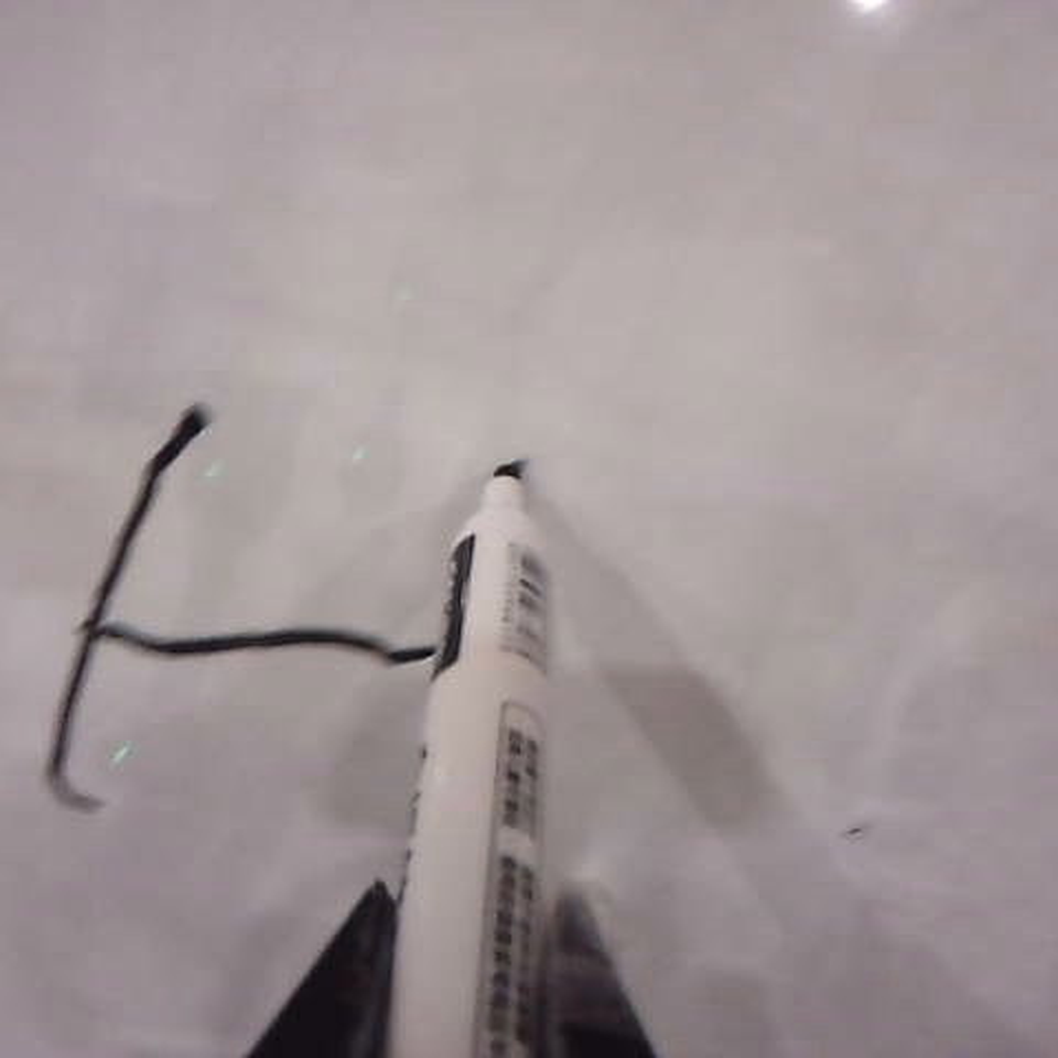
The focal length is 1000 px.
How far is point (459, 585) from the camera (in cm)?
13.6
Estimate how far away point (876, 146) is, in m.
0.149
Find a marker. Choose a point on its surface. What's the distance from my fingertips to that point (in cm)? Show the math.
Where the fingertips would meet: pixel (465, 916), depth ≈ 9.6 cm
Marker: pixel (470, 920), depth ≈ 9.0 cm
Ahead = object depth − fingertip depth = 9.0 − 9.6 = -0.6 cm
Right of the fingertips ≈ 0.1 cm
Down from the fingertips ≈ -0.2 cm
Straight-line distance = √(ahead² + right² + down²) = √((-0.6)² + 0.1² + (-0.2)²) = 0.6 cm
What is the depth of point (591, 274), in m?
0.161
